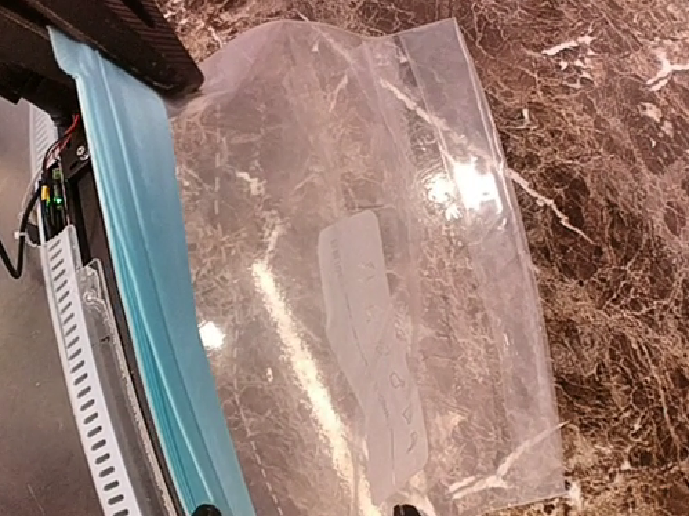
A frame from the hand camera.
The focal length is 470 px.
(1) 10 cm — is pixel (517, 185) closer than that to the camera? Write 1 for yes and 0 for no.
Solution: 0
